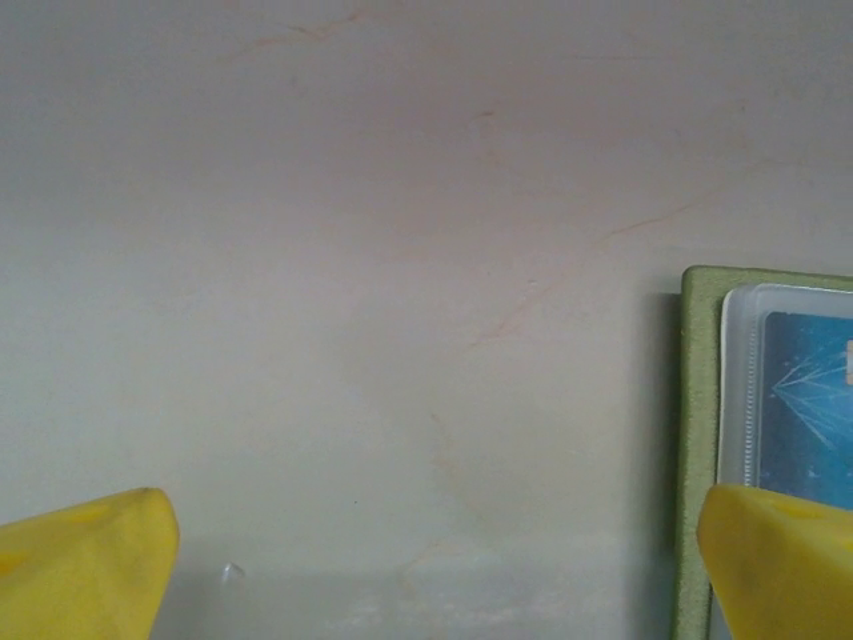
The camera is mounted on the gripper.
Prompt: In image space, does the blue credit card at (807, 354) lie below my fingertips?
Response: no

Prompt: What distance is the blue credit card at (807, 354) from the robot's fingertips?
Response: roughly 9.7 cm

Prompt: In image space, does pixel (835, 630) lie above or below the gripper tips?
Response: below

